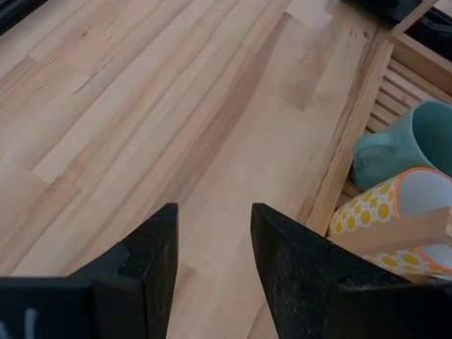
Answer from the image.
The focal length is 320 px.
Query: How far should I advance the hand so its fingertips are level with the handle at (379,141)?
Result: 7.8 inches
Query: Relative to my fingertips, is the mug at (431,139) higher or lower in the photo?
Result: higher
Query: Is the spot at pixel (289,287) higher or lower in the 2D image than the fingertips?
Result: lower
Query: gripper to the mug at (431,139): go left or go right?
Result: right
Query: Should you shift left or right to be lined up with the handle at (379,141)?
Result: right
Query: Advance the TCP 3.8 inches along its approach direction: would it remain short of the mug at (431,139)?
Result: yep
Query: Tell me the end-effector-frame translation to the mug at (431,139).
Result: right 9.9 inches; down 1.4 inches; forward 9.3 inches
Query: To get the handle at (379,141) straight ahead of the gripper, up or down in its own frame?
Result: down
